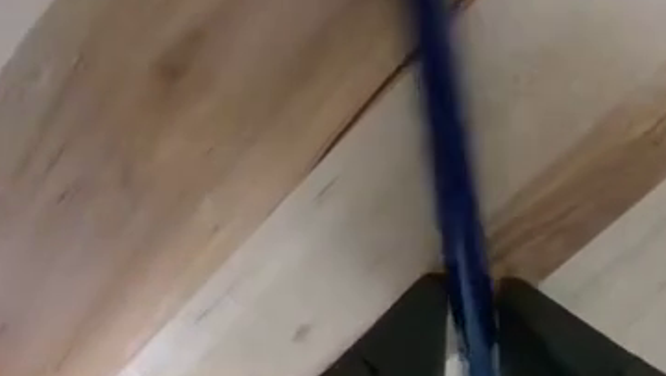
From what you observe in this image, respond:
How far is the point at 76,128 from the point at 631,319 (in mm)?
99

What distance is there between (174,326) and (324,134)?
0.047m

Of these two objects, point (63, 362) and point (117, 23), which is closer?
point (117, 23)

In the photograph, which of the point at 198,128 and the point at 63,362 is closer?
the point at 198,128

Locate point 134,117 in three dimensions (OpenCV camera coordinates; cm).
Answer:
(-3.0, -1.1, 9.7)

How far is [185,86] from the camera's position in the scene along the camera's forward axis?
93 mm

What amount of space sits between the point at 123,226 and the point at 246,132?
2.8 centimetres

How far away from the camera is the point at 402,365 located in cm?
7.0

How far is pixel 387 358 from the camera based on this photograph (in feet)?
0.235

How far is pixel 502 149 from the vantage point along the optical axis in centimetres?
9.2

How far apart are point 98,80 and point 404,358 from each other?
0.199 ft

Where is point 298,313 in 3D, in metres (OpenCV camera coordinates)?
(-0.006, 0.023, 0.109)

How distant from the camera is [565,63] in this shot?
0.085m

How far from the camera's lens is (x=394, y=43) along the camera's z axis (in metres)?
0.087

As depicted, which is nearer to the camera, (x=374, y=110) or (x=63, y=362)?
(x=374, y=110)

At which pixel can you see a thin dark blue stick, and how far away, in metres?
[439,106], 0.090 metres

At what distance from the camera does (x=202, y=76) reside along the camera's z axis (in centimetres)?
9.3

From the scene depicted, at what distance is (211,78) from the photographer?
0.304 ft
